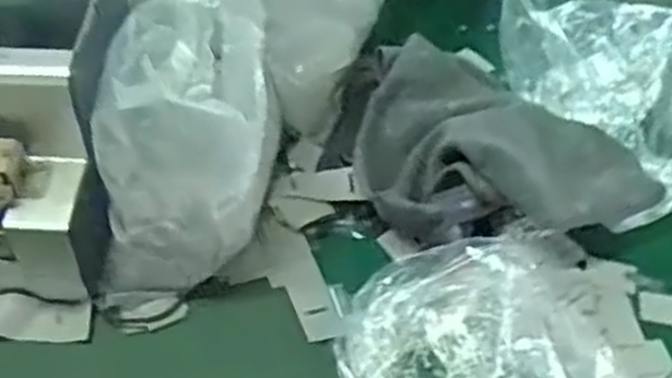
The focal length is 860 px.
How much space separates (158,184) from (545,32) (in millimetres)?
333

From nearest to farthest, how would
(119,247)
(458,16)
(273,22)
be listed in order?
1. (119,247)
2. (273,22)
3. (458,16)

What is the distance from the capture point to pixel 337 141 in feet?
2.068

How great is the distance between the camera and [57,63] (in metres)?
0.484

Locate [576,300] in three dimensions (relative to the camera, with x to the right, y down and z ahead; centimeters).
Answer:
(15.0, 7.0, 55.5)

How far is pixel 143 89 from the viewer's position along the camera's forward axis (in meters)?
0.452

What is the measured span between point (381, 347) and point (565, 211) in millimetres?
149

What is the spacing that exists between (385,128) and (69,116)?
0.221 m

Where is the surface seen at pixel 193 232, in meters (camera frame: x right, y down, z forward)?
(-0.086, 0.026, 0.517)

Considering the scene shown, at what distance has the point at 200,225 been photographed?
517 millimetres

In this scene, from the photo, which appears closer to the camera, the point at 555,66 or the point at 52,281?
the point at 52,281

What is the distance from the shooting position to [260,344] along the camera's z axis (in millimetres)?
536

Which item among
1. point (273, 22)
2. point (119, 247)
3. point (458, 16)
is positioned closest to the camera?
point (119, 247)

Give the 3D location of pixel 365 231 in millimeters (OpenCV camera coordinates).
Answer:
(20, 29, 606)

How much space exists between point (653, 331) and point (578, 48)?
0.224 meters

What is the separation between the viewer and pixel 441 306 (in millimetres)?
546

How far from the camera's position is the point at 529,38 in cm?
67.3

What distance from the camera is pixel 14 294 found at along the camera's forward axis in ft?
1.758

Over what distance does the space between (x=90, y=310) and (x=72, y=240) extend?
5.2cm

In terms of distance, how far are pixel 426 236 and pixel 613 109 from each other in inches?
6.71

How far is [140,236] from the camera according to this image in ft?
1.703
